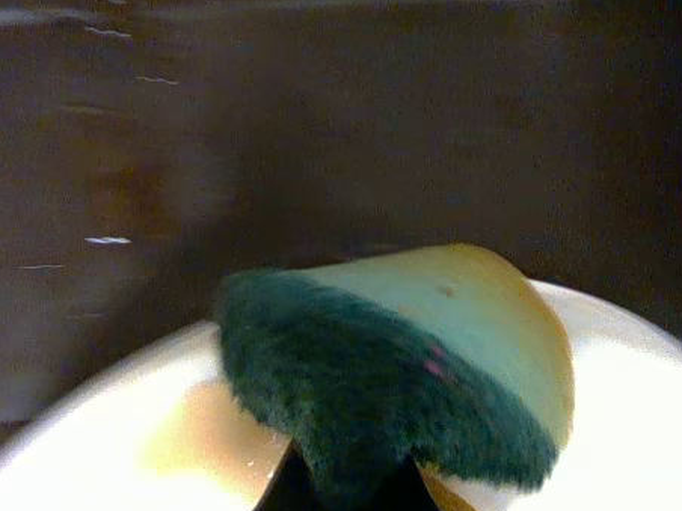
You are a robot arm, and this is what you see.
farther from camera (the point at (98, 241) vs the point at (613, 137)): the point at (613, 137)
camera-to-point at (667, 323) distance: 12.0 cm
measured depth of the point at (118, 136): 8.8 cm
the point at (531, 463) to the point at (118, 136) straight line: 10.4 cm
the point at (531, 463) observed depth: 10.1 cm
the point at (153, 177) camera range: 9.0 cm
distance from the point at (613, 137) to the point at (667, 323): 4.9 cm
